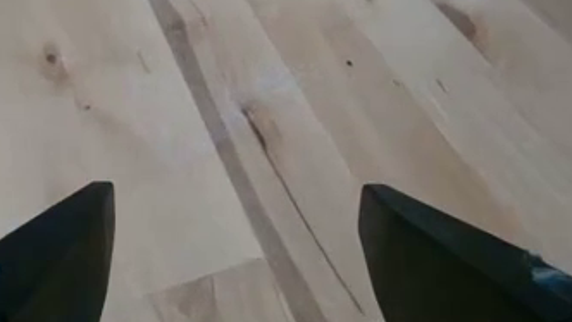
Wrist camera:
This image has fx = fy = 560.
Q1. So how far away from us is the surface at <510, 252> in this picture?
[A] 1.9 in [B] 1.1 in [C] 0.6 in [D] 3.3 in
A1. D

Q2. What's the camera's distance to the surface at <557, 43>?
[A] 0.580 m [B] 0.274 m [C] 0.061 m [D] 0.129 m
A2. B

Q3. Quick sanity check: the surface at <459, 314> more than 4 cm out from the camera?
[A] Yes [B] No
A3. A

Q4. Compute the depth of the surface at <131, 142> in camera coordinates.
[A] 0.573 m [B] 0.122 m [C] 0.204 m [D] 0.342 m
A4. C

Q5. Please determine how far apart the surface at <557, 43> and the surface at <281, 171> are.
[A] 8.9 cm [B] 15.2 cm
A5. B

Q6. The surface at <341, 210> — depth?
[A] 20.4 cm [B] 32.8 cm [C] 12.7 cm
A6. A

